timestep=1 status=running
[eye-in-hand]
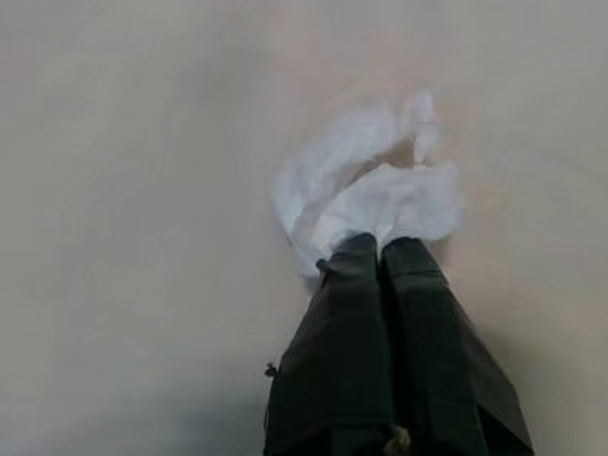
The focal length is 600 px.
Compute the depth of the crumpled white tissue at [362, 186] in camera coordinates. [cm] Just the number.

10.6

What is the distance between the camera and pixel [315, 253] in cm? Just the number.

10.7

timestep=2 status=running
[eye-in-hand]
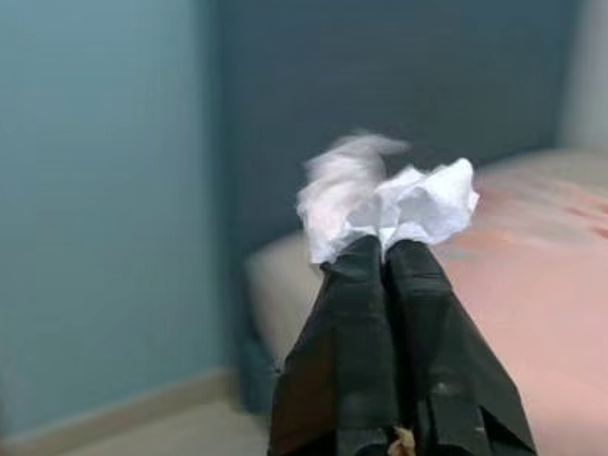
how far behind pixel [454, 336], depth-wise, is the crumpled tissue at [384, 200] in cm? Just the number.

3.6

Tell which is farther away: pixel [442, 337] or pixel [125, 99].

pixel [125, 99]

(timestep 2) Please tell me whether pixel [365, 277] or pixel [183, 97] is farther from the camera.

pixel [183, 97]

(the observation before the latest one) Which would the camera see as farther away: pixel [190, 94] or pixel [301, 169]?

pixel [190, 94]

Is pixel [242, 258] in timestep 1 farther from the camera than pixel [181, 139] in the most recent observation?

No.

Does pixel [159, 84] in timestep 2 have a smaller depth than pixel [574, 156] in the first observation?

No.

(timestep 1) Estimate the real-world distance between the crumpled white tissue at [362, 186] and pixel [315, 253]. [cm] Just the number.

1.5

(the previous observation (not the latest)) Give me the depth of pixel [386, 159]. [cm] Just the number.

11.5

